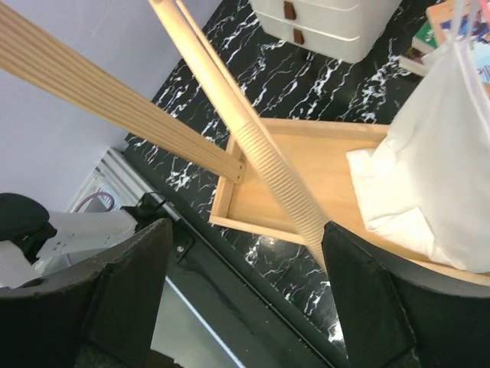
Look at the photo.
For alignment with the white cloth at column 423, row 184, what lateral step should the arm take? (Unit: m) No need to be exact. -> 0.28m right or so.
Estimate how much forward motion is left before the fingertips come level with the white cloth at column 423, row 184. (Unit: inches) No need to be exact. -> About 9in.
